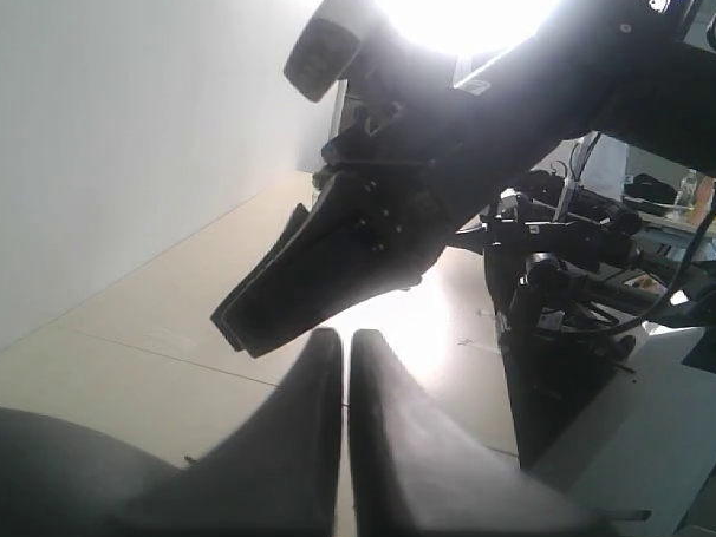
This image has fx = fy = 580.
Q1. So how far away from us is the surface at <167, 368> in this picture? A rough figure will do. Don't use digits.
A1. Seventy-two centimetres.

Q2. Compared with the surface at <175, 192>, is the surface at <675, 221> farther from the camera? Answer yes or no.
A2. Yes.

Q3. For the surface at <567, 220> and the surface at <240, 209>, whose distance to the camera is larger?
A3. The surface at <240, 209>.

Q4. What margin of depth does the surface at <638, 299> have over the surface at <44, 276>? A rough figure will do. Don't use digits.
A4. Seventeen centimetres.

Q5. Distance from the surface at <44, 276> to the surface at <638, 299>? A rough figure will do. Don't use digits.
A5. Eighty-two centimetres.

